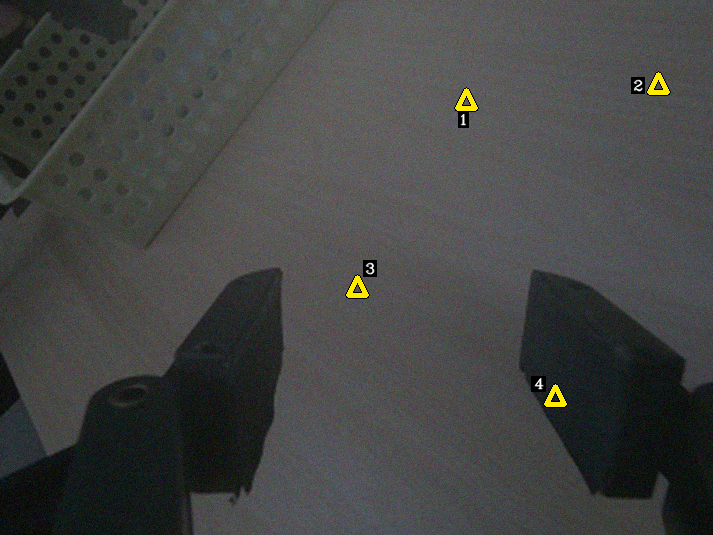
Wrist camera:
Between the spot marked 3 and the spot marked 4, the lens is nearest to the spot marked 4.
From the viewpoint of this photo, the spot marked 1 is 23.7cm away.
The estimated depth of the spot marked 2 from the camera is 19.0cm.
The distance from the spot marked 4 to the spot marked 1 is 18.4cm.
